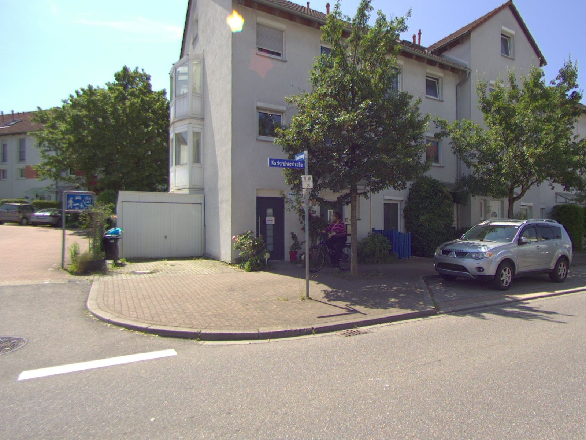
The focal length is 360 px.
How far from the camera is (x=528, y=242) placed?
29.2ft

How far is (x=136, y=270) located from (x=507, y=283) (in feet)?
31.6

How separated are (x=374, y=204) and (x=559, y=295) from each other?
24.5 ft

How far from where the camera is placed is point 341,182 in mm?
8170

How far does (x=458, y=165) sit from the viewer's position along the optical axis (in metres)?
16.4

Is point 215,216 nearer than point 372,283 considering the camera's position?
No

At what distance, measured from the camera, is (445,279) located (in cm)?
929

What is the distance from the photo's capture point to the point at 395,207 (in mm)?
14851

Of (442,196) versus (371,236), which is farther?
(442,196)

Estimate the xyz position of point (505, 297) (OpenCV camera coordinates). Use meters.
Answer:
(4.54, 1.59, 7.41)

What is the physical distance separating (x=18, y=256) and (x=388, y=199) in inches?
507

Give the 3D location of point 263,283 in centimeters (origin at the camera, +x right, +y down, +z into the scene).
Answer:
(-67, 138, 826)

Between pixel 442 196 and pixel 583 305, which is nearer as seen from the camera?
pixel 583 305

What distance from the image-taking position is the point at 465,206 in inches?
630

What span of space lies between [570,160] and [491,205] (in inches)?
255

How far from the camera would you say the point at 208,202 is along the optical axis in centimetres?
1382

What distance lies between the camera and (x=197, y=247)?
48.4 ft

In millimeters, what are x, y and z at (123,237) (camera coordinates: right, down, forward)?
(-6138, 623, 13542)

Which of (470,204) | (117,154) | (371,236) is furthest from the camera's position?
(117,154)

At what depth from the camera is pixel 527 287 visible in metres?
8.33

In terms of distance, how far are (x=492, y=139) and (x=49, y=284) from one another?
42.0 ft

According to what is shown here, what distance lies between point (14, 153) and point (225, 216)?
1371 inches

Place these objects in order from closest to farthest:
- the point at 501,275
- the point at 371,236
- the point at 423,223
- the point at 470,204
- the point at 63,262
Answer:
the point at 501,275, the point at 63,262, the point at 371,236, the point at 423,223, the point at 470,204
